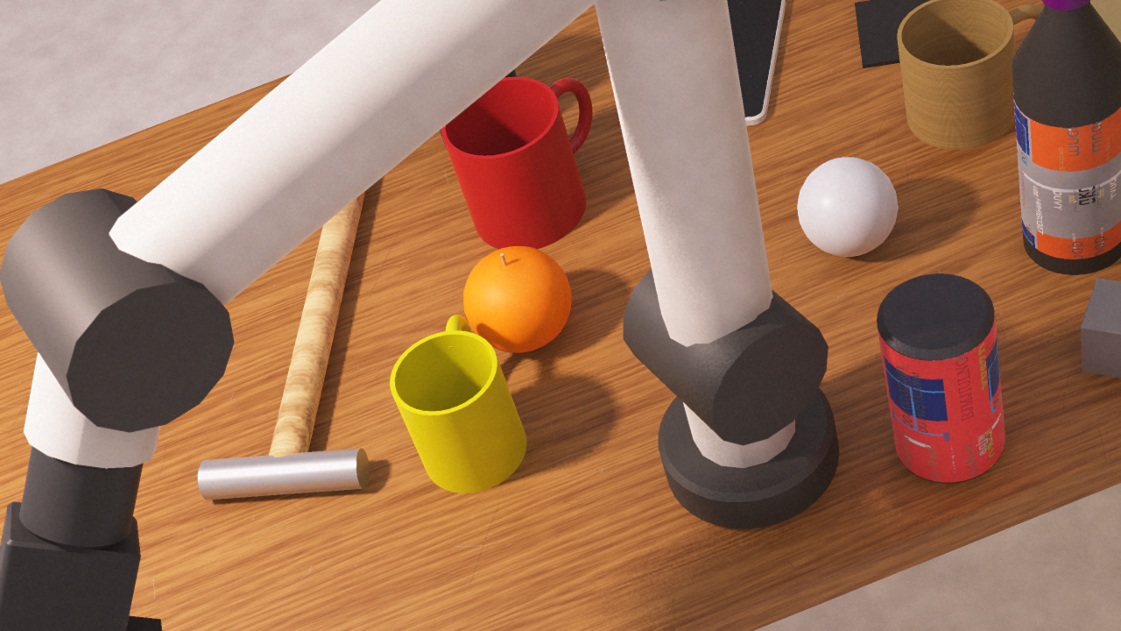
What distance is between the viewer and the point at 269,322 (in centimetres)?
136.5

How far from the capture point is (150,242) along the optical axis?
0.878 meters

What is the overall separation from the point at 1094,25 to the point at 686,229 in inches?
11.74

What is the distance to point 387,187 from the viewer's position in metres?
1.436

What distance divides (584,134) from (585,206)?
5.5 centimetres

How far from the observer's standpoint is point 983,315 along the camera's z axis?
1058 millimetres

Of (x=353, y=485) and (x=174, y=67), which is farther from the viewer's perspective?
(x=174, y=67)

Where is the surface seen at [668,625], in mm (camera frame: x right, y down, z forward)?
(64, 183, 1112)

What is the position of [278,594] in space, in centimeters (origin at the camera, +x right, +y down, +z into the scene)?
(-17.9, 17.7, 119.3)

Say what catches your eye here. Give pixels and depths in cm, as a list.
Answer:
- can [942,377]: 106.0 cm
- mug [528,176]: 130.6 cm

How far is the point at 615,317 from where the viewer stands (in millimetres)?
1291

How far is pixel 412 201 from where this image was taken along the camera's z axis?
1.419 meters

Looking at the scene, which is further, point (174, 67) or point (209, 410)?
point (174, 67)

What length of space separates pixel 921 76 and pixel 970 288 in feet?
0.866

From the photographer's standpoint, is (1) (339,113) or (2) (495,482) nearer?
(1) (339,113)

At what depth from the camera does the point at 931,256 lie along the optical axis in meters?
1.264

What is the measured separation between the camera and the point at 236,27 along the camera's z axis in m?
2.724

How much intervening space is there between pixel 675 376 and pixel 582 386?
185 millimetres
